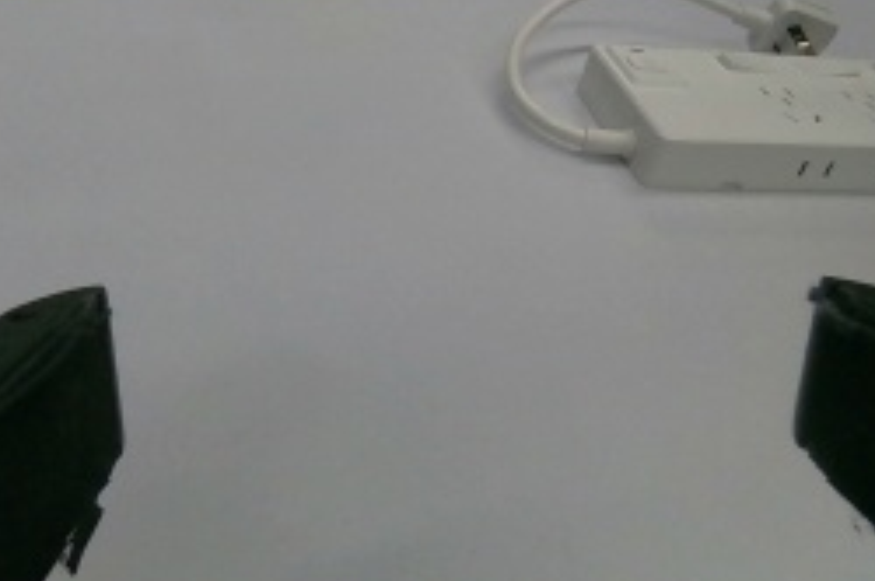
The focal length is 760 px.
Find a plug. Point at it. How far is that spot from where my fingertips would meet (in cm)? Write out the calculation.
Where the fingertips would meet: at (443, 320), depth ≈ 11.4 cm
Plug: at (796, 26), depth ≈ 40.8 cm
Ahead = object depth − fingertip depth = 40.8 − 11.4 = 29.4 cm
Right of the fingertips ≈ 21.6 cm
Down from the fingertips ≈ -14.0 cm
Straight-line distance = √(ahead² + right² + down²) = √(29.4² + 21.6² + (-14.0)²) = 39.1 cm
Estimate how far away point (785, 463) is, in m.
0.214
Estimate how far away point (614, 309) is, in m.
0.257
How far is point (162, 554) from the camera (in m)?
0.174
